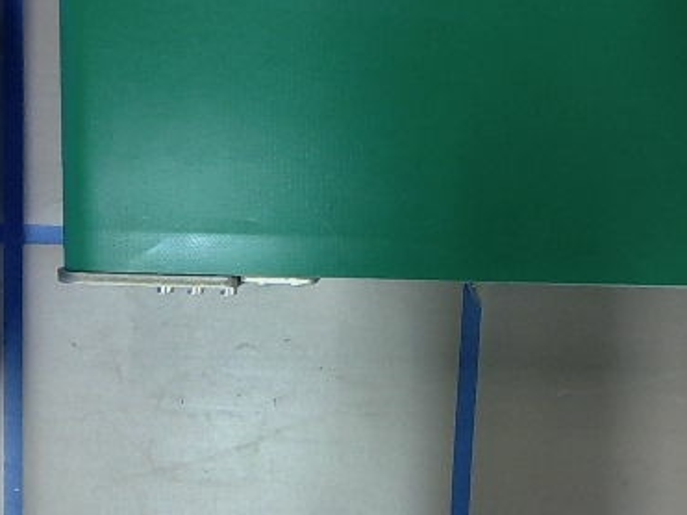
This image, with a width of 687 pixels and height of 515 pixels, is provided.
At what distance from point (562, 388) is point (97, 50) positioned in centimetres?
28.1

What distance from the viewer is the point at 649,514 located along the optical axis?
453 mm

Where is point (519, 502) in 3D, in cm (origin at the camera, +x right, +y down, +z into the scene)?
(9.5, 13.2, 45.7)

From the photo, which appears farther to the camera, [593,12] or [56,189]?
[56,189]

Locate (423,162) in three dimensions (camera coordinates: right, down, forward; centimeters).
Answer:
(3.5, -4.2, 37.4)

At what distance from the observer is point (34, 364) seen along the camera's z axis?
46.9 centimetres

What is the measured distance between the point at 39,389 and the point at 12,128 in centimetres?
13.7

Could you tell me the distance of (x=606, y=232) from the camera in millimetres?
371

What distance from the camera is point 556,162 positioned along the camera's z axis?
37.0 cm

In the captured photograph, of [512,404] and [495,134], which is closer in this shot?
[495,134]

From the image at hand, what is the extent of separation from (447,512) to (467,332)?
9.9 cm

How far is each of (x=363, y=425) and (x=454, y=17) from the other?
0.217m

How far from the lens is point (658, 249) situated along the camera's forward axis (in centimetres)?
37.0

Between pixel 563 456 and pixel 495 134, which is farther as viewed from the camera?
pixel 563 456

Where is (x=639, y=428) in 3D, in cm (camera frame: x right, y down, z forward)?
(15.8, 9.2, 44.8)

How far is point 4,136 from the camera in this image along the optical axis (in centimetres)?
45.5

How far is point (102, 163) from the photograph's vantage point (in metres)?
0.383

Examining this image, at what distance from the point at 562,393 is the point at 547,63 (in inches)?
7.06

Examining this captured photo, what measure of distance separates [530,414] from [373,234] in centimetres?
14.7

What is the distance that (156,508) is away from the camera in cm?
47.3

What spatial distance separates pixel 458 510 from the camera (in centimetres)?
46.0
